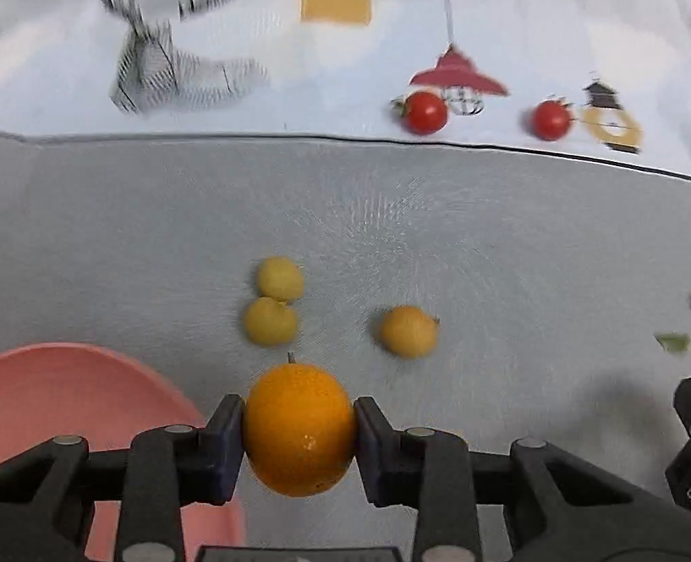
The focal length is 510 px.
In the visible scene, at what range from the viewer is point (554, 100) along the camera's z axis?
0.350 meters

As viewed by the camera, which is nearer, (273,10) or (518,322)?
(518,322)

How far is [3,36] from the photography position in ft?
1.217

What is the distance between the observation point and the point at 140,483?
7.6cm

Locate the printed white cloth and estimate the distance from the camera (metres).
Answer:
(336, 53), 0.383 metres

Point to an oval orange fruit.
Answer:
(300, 410)

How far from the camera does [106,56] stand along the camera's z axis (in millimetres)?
366

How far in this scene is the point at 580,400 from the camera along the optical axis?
0.275 m

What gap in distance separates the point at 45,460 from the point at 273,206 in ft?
0.840

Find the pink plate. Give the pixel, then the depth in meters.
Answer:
(42, 396), 0.240 meters

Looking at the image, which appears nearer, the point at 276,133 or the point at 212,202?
the point at 212,202

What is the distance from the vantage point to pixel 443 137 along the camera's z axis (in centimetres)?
35.4

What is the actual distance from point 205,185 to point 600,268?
0.271 metres

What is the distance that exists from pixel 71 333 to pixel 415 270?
21.1 cm

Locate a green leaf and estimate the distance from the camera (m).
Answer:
[672,342], 0.296 m

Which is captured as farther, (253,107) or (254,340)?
(253,107)

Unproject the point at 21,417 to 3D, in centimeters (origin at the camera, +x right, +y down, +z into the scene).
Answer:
(-17.8, 7.6, 23.4)

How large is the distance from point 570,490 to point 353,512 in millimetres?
180

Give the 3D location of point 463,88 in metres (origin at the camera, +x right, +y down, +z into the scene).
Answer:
(0.095, -0.152, 0.379)

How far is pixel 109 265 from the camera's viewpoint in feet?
0.964

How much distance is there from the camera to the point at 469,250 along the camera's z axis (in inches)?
12.42
